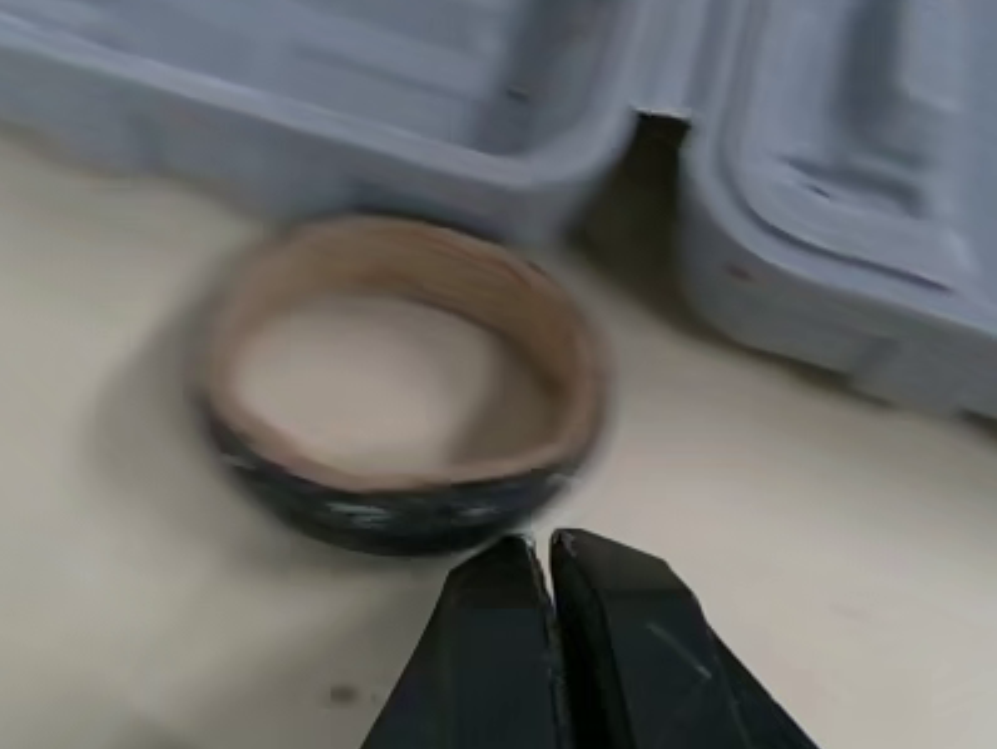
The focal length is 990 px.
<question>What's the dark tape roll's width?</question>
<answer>1.6in.</answer>
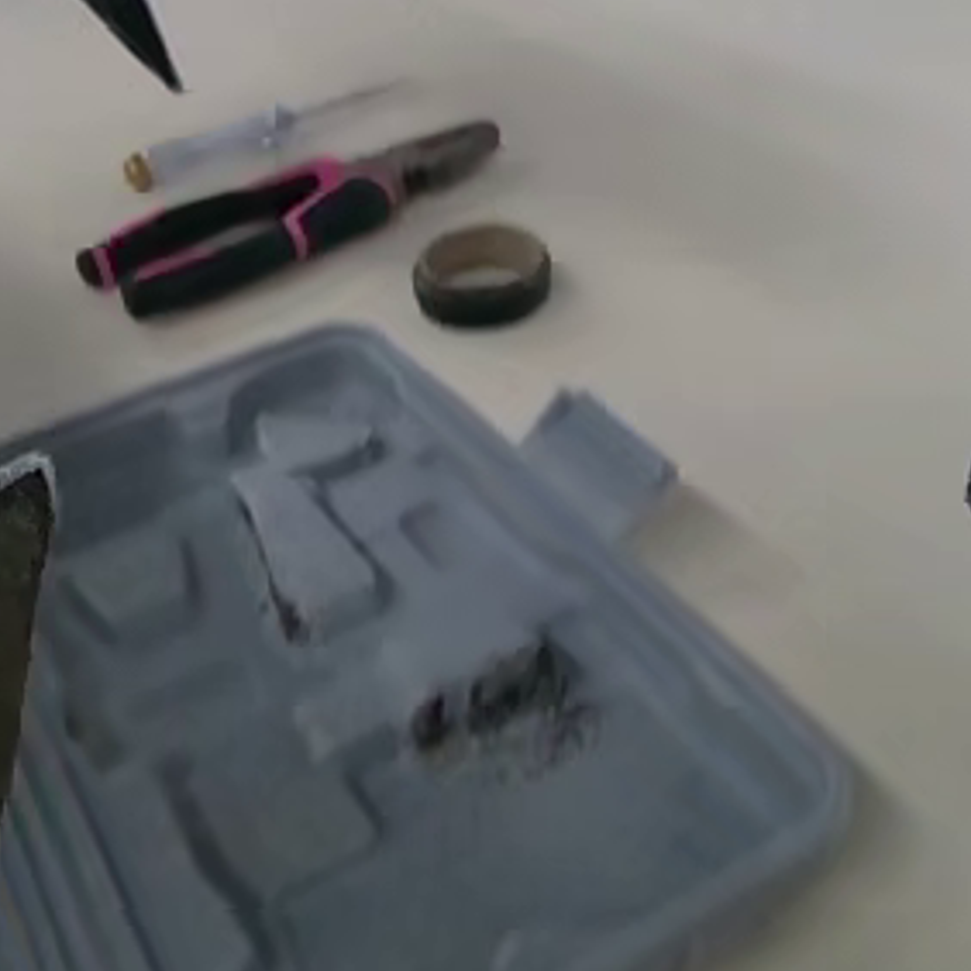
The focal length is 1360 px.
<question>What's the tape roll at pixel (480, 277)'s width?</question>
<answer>1.5in.</answer>
